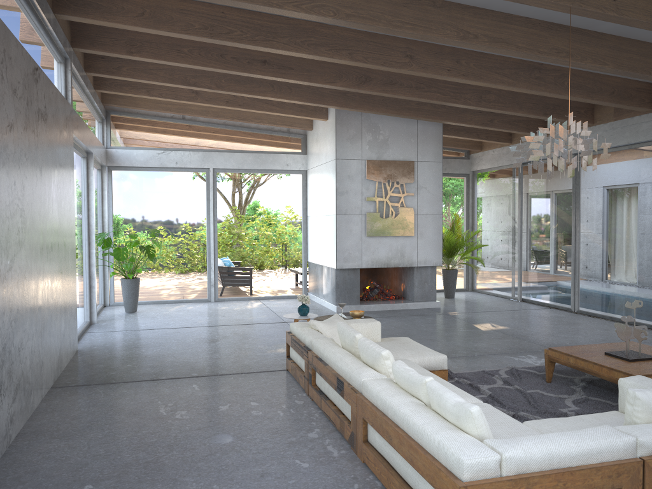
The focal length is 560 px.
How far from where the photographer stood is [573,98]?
25.1 ft

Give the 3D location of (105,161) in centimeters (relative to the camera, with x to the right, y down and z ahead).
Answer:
(-413, -156, 1057)

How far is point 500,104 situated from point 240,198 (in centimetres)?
541

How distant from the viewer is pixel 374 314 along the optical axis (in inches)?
382

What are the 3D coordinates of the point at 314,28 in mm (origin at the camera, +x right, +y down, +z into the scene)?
(-130, -2521, 6604)

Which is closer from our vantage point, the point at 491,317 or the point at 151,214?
the point at 491,317

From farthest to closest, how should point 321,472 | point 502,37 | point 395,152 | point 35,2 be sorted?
point 395,152, point 502,37, point 35,2, point 321,472

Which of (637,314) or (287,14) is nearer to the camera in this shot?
(287,14)

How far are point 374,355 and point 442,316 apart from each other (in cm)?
570

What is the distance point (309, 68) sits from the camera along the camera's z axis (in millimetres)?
7799

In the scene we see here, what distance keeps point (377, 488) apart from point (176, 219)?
8731 mm

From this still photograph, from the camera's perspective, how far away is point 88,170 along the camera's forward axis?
8806 mm

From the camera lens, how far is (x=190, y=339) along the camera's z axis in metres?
7.68

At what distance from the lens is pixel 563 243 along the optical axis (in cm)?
1008

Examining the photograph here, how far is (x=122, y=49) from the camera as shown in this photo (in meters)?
7.14

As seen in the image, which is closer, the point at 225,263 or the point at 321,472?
the point at 321,472

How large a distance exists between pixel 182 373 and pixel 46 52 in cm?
364

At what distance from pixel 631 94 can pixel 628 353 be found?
4.40 metres

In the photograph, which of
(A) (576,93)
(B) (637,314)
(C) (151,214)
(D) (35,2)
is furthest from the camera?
(C) (151,214)

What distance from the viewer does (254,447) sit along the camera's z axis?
3934mm

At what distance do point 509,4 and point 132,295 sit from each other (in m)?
7.47

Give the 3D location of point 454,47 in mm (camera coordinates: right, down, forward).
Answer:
(1620, -2476, 7096)

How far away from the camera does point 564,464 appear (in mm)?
2626
